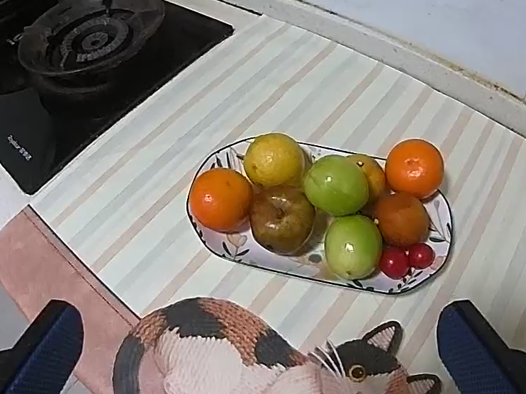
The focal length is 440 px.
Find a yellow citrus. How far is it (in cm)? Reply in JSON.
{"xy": [274, 159], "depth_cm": 43.5}
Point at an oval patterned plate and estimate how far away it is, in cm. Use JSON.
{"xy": [444, 228], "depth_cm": 42.0}
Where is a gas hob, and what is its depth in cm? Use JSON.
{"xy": [85, 64], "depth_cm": 61.1}
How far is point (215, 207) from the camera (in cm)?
41.6
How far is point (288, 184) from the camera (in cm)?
43.9
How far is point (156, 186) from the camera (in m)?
0.50
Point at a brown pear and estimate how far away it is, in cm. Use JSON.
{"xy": [283, 217], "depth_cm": 39.5}
